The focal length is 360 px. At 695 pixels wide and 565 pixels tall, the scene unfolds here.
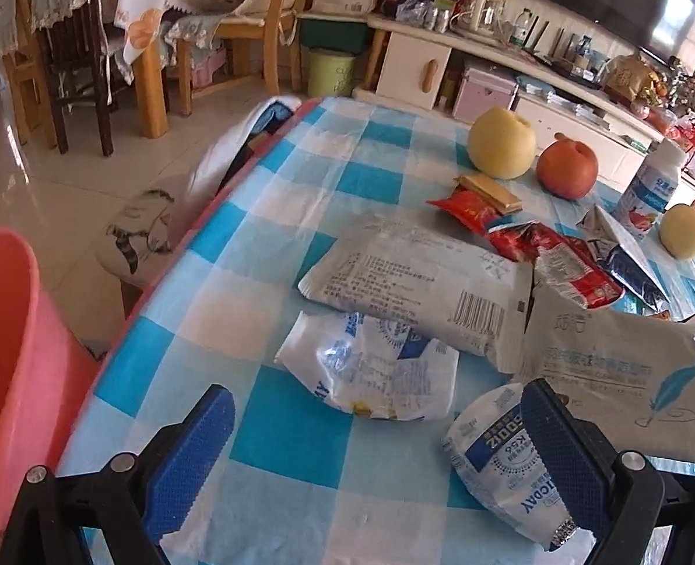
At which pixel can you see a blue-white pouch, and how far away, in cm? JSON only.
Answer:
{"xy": [504, 465], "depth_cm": 14.8}

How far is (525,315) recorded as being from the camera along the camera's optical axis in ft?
0.706

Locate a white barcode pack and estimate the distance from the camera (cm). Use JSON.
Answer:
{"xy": [417, 284], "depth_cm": 21.7}

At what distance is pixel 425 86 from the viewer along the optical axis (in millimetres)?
1257

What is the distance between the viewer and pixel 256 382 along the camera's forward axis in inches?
7.30

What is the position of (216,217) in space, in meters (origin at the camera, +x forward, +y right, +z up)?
(0.253, -0.099, 0.048)

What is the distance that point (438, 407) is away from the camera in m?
0.161

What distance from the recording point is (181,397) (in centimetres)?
17.2

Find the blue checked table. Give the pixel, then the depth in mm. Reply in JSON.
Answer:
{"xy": [288, 447], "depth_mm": 164}

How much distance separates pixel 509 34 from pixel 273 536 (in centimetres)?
172.7

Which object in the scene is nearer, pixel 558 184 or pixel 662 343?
pixel 662 343

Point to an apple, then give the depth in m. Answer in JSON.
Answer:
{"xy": [567, 170], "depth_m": 0.338}

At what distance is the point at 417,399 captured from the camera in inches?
6.43

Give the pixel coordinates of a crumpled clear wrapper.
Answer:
[376,371]

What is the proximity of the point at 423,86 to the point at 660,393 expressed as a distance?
1415 millimetres

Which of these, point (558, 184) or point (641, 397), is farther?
point (558, 184)

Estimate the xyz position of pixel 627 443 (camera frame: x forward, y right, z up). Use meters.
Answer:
(0.138, 0.153, -0.090)

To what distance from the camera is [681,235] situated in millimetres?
319

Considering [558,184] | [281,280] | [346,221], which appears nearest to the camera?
[281,280]

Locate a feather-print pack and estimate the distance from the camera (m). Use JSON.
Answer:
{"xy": [615, 371], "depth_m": 0.159}

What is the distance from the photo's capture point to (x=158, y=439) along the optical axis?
7.7 cm

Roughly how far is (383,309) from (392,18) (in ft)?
4.581

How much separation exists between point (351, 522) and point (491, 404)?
93mm
